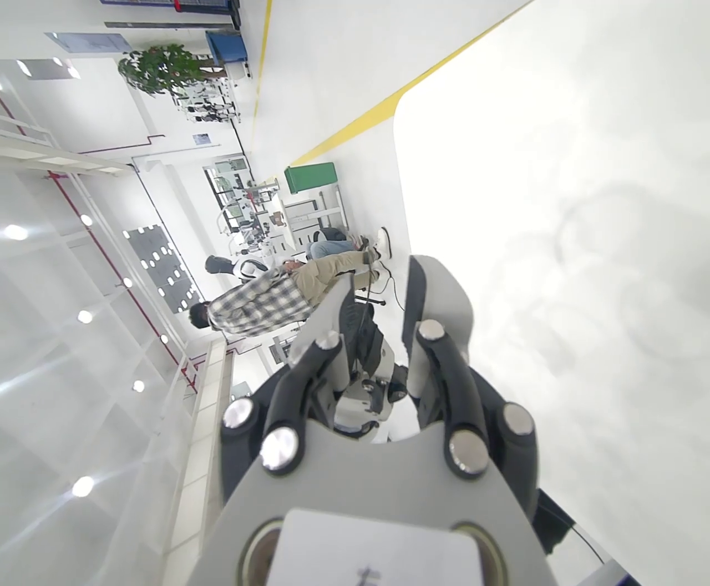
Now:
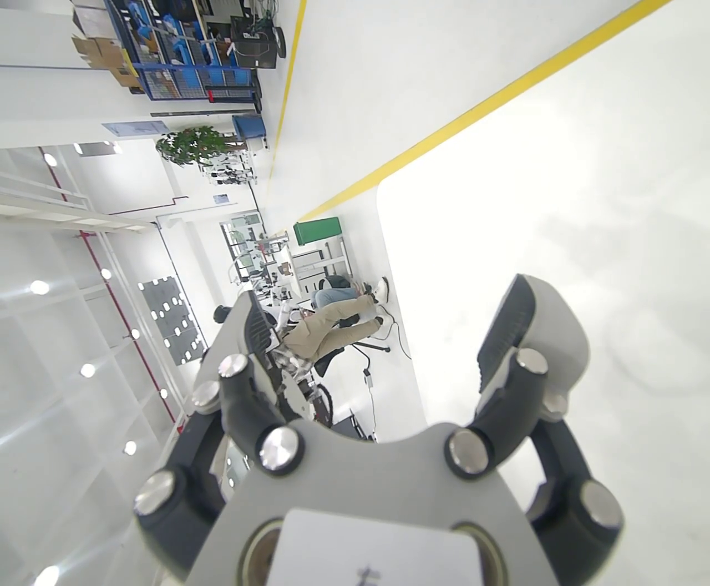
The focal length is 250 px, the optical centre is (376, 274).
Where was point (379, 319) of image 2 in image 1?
[376, 273]
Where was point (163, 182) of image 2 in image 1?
[134, 117]
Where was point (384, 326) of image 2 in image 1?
[381, 280]
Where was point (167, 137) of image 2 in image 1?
[130, 57]
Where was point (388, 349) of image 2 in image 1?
[384, 303]
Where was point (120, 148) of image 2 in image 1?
[76, 70]
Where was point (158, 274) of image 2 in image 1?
[143, 222]
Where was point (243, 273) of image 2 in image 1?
[232, 223]
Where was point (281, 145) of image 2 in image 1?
[265, 73]
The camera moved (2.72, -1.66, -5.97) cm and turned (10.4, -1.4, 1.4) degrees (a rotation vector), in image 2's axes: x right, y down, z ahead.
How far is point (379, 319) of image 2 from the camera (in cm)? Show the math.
Match in image 1: (376, 273)
Lens distortion: small
With the camera's turn undone = (376, 273) rotated by (-10.4, 1.4, -1.4) degrees = (383, 319)
Disparity in x = 383 - 379 = 4 px, too small to triangulate
Depth by eye ~ 234.7 cm
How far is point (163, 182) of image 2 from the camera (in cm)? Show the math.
Match in image 1: (134, 117)
Lens distortion: small
With the camera's turn undone = (134, 117) rotated by (-10.4, 1.4, -1.4) degrees = (163, 182)
Disparity in x = 163 - 163 = 0 px, too small to triangulate
Depth by eye ~ 592.7 cm
